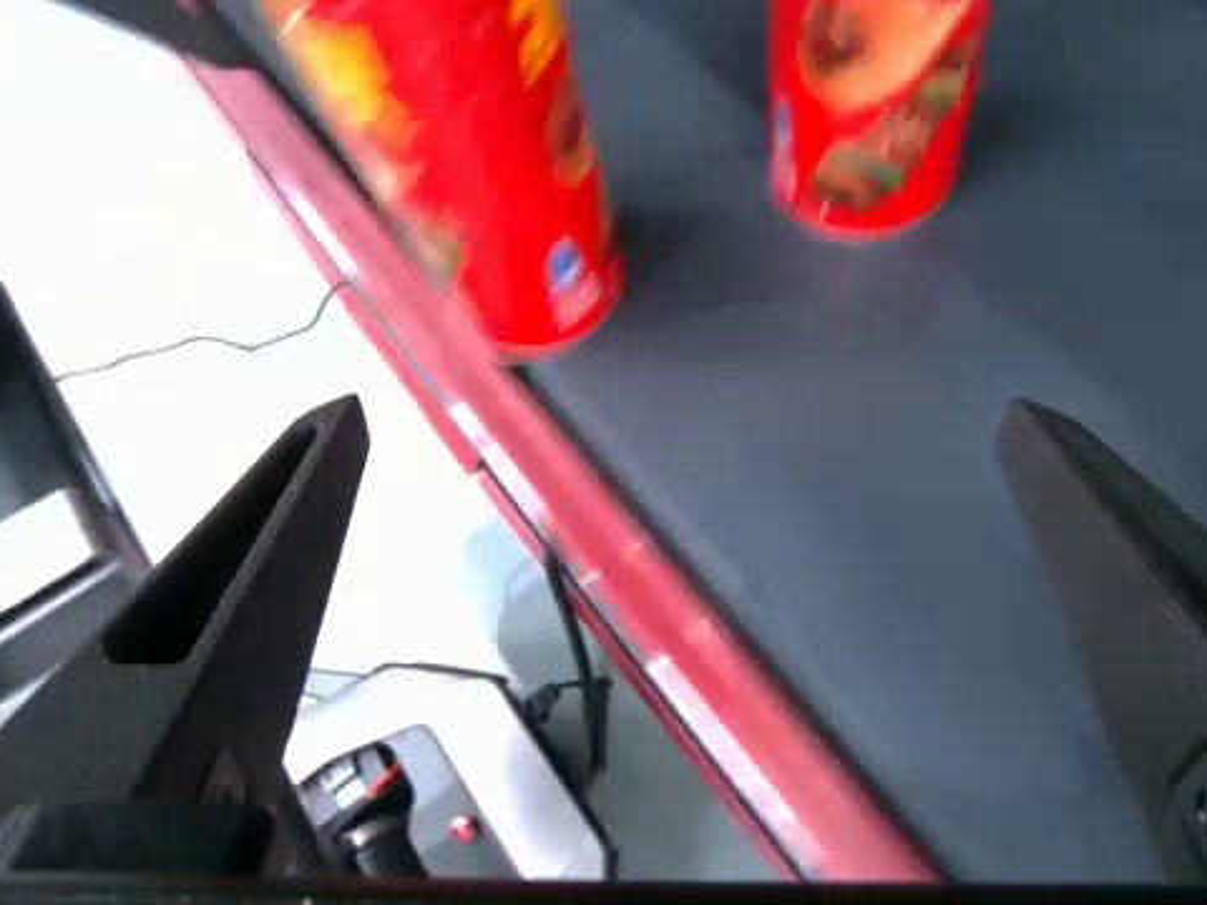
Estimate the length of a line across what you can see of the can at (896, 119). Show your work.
Actual size ≈ 6.0 cm
Endpoints: (770, 119), (966, 119)
Apparent size = 966 - 770 = 196 px
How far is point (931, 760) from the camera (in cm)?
21.7
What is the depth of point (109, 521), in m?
0.469
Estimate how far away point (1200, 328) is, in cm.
25.6
